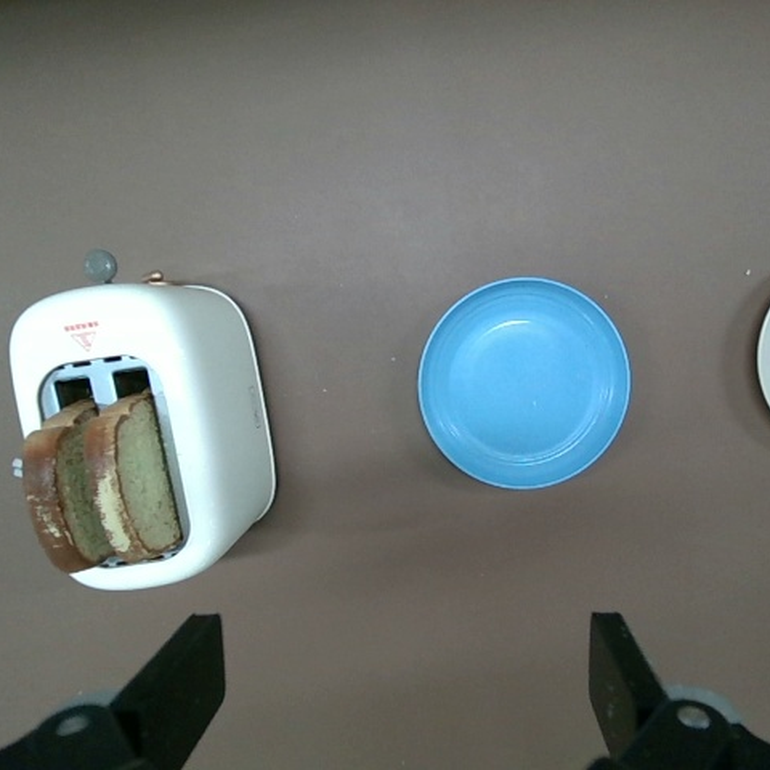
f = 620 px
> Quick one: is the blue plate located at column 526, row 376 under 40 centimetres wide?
Yes
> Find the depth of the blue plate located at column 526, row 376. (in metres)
Roughly 0.598 metres.
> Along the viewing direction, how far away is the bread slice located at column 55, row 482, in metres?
It's about 0.384 metres away.
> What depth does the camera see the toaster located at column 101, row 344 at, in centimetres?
43.2 centimetres.
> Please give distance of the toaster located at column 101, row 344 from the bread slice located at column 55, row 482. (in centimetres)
Best guess: 10.2 centimetres.
